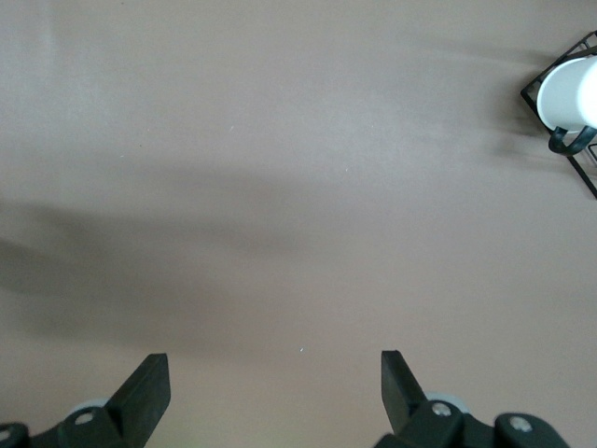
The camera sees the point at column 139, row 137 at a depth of 579 mm.
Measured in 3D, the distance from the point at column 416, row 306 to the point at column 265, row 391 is 315 mm.
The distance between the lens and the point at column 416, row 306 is 621 mm.
